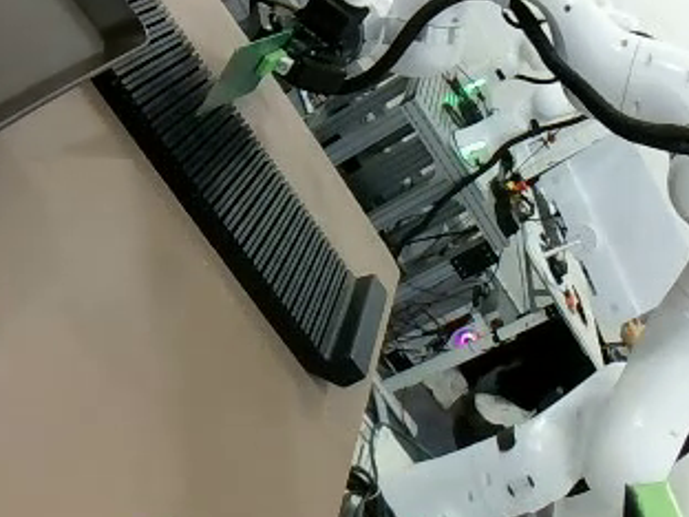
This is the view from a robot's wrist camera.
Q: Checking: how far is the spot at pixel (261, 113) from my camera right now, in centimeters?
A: 94.4cm, roughly.
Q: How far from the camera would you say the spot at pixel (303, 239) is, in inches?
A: It's about 33.9in away.
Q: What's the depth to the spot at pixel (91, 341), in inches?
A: I'd estimate 21.2in.
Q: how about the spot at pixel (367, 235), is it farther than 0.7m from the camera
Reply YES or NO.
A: YES
